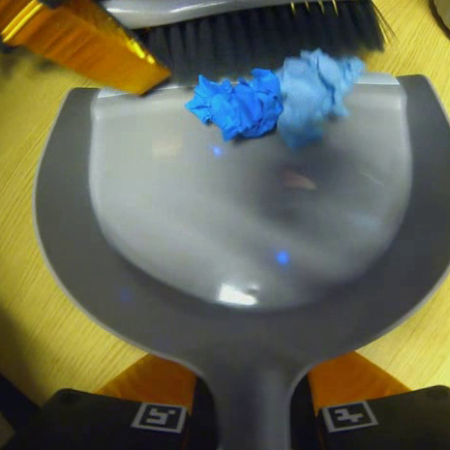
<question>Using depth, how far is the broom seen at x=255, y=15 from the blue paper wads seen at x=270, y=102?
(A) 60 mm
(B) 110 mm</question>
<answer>A</answer>
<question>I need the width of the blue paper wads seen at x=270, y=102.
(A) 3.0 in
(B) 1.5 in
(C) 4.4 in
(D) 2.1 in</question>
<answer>D</answer>
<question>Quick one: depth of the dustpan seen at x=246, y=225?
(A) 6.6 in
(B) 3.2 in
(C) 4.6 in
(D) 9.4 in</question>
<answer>A</answer>
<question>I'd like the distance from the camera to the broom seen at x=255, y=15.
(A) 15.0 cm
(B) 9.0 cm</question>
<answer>A</answer>
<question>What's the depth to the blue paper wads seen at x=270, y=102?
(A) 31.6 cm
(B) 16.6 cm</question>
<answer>B</answer>
